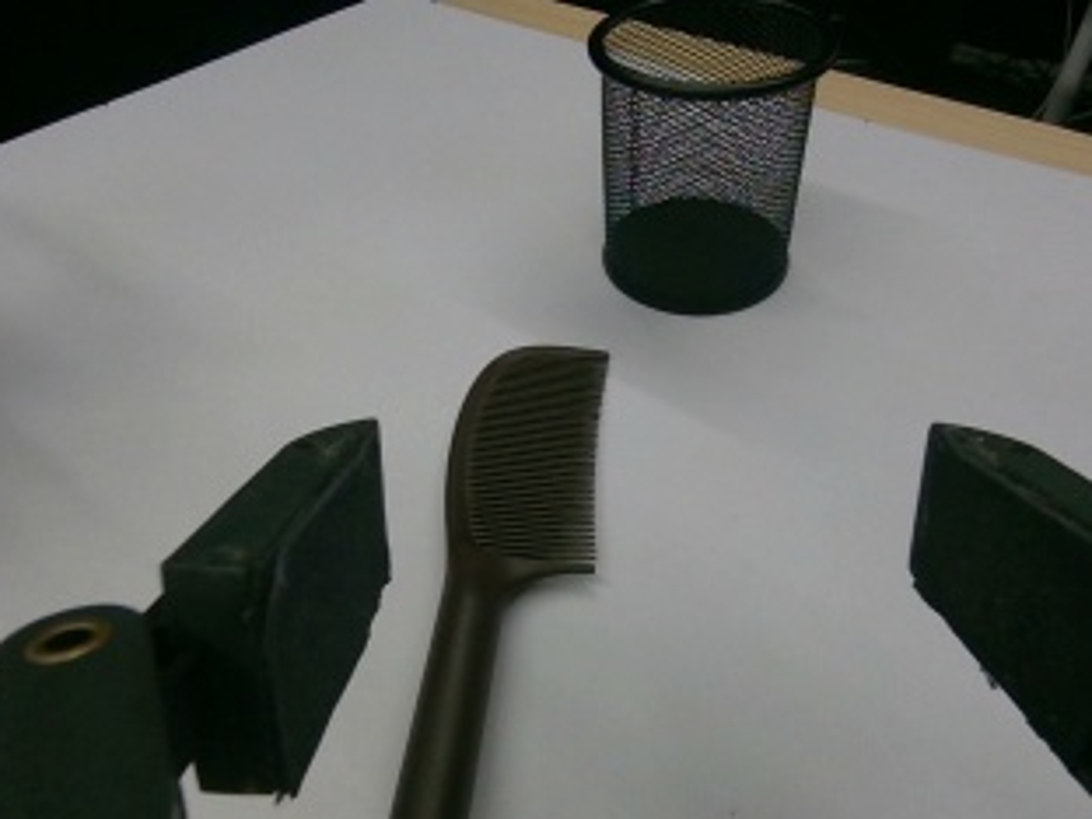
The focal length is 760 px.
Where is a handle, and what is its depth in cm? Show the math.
Position in the image: (439, 778)
Edges: (419, 704), (484, 718)
Size in pixels = sqrt((484 - 419)^2 + (718 - 704)^2) = 66 px
Actual size: about 1.7 cm
Depth = focal length * actual size / size in pixels = 760 * 1.7 / 66 = 19.6 cm
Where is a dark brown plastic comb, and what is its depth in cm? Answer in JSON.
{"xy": [519, 481], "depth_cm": 25.7}
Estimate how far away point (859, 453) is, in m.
0.266
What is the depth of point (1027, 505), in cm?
7.6
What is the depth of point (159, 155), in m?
0.431
